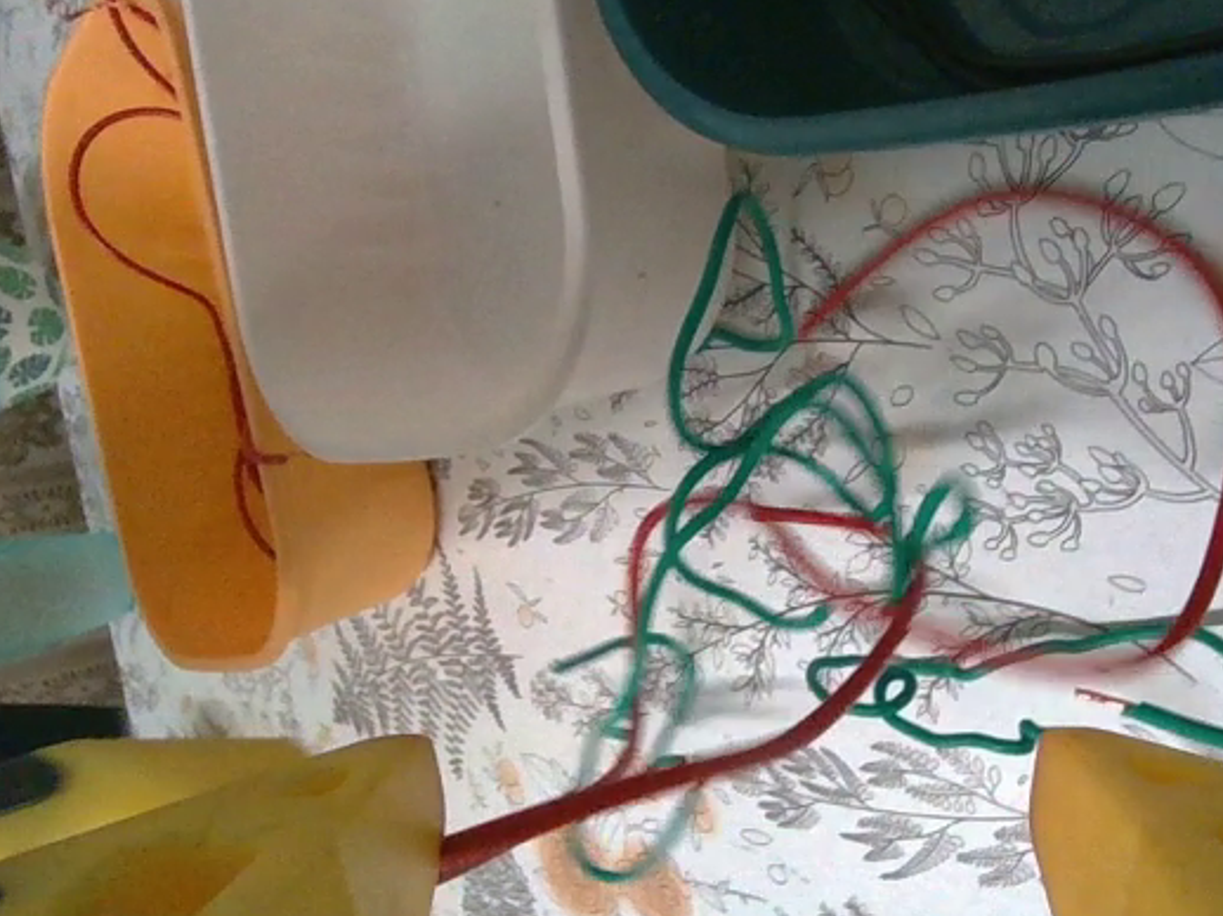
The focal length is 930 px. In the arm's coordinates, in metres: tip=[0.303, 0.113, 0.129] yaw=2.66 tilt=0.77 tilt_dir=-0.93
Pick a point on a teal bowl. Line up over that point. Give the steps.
Teal bowl: at (1030, 3)
Where the gripper would land: (1128, 539)
Error right in the image: about -0.020 m
Error up in the image: about 0.105 m
Image right, in the arm's axes = (cos(yaw), sin(yaw)) = (cos(2.66), sin(2.66)) = (-0.886, 0.463)
Image up, in the arm's axes = (-sin(yaw), cos(yaw)) = (-0.463, -0.886)
Move = error right * image right + error up * image up = -0.020 * (-0.886, 0.463) + 0.105 * (-0.463, -0.886) = (-0.031, -0.102) m
New position = tip + move = (0.303, 0.113) + (-0.031, -0.102) = (0.272, 0.011) m
Length of the move = sqrt((-0.031)^2 + (-0.102)^2) = 0.107 m
Lined up to begin with (within 0.02 m)? 0.107 >= 0.02, so no
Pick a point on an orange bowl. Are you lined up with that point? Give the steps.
Orange bowl: at (133, 334)
Where the gripper would land: (1128, 539)
Error right in the image: about -0.403 m
Error up in the image: about 0.040 m
Image right, in the arm's axes = (cos(yaw), sin(yaw)) = (cos(2.66), sin(2.66)) = (-0.886, 0.463)
Image up, in the arm's axes = (-sin(yaw), cos(yaw)) = (-0.463, -0.886)
Move = error right * image right + error up * image up = -0.403 * (-0.886, 0.463) + 0.040 * (-0.463, -0.886) = (0.339, -0.222) m
New position = tip + move = (0.303, 0.113) + (0.339, -0.222) = (0.642, -0.109) m
Length of the move = sqrt(0.339^2 + (-0.222)^2) = 0.405 m
Lined up (within 0.02 m)? 0.405 >= 0.02, so no
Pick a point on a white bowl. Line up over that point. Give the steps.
White bowl: at (395, 145)
Where the gripper would land: (1128, 539)
Error right in the image: about -0.239 m
Error up in the image: about 0.104 m
Image right, in the arm's axes = (cos(yaw), sin(yaw)) = (cos(2.66), sin(2.66)) = (-0.886, 0.463)
Image up, in the arm's axes = (-sin(yaw), cos(yaw)) = (-0.463, -0.886)
Move = error right * image right + error up * image up = -0.239 * (-0.886, 0.463) + 0.104 * (-0.463, -0.886) = (0.164, -0.203) m
New position = tip + move = (0.303, 0.113) + (0.164, -0.203) = (0.467, -0.090) m
Length of the move = sqrt(0.164^2 + (-0.203)^2) = 0.261 m
Lined up to begin with (within 0.02 m)? 0.261 >= 0.02, so no
